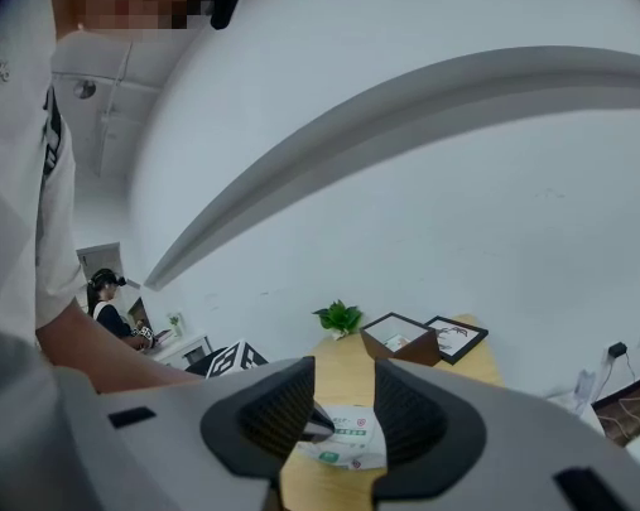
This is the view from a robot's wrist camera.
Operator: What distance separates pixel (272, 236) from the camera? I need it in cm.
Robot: Close to 91.7 cm.
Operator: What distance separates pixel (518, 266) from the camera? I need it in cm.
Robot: Close to 41.9 cm.
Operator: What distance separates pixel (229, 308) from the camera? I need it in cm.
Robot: Close to 123.6 cm.
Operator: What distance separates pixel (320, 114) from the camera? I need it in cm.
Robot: Close to 52.0 cm.
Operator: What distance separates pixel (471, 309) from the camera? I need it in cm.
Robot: Close to 51.5 cm.
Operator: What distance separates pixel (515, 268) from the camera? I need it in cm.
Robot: Close to 42.4 cm.
